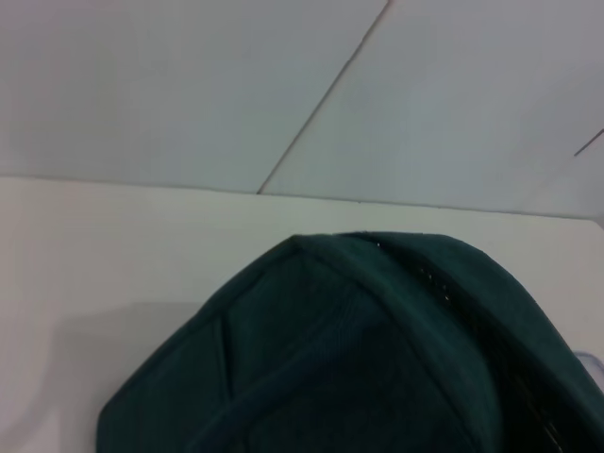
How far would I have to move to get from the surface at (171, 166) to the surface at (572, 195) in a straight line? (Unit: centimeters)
They're about 55.5 centimeters apart.
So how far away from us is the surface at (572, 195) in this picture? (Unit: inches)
About 29.5 inches from the camera.
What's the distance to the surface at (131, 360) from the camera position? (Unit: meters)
I'd say 0.335 meters.
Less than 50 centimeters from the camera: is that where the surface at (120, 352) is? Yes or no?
yes
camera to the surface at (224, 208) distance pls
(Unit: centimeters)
Roughly 46.0 centimeters from the viewpoint.
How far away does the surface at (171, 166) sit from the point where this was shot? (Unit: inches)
It's about 16.6 inches away.
